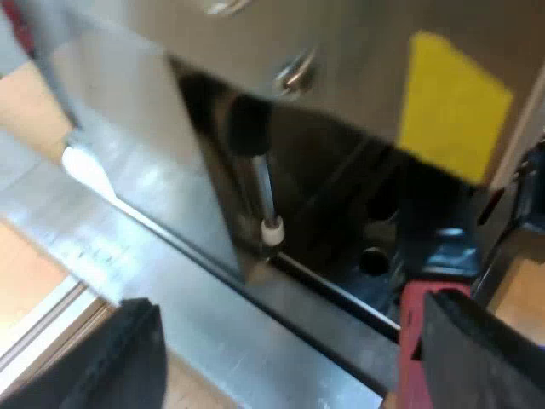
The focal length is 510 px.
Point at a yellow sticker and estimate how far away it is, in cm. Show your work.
Location: (456, 106)
Opposite edges: (405, 91), (503, 126)
Size in the image = √((503 - 405)² + (126 - 91)²) = 104 px
Real size ≈ 2.6 cm
Distance from the camera = focal length × real size / size in the image = 510 × 2.6 / 104 = 12.8 cm
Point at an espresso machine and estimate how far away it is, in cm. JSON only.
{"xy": [255, 51], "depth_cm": 15.8}
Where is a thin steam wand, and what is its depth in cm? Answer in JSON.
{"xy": [262, 192], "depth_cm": 26.2}
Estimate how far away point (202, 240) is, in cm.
31.1
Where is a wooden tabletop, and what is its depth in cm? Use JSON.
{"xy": [31, 273], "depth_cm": 37.3}
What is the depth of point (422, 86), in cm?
13.0
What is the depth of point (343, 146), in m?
0.36
